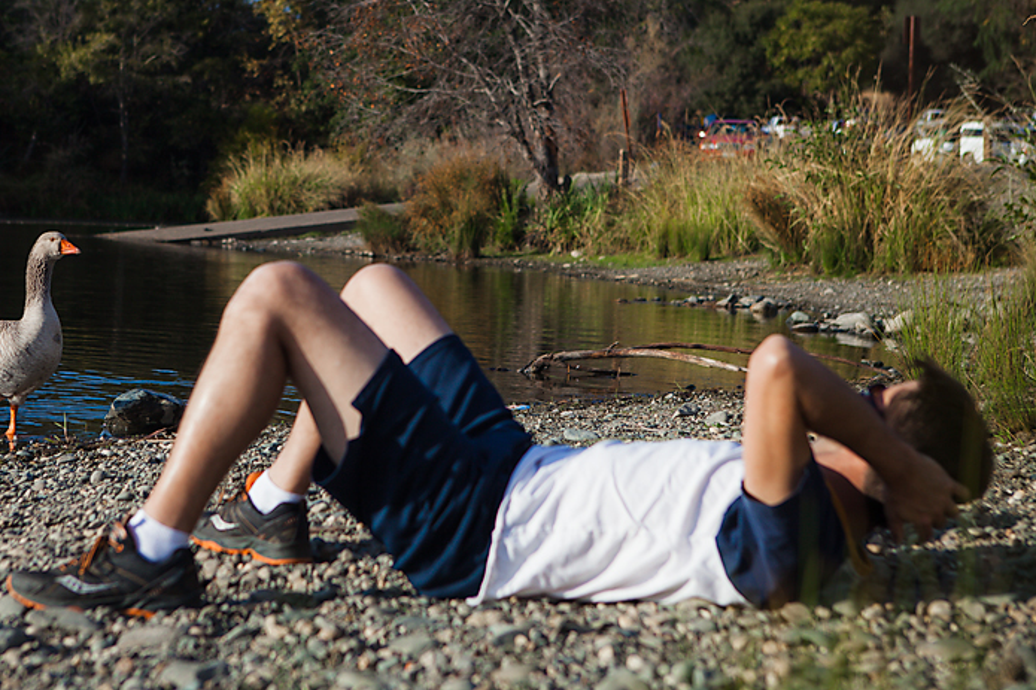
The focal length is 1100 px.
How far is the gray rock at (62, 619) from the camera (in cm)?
248.8
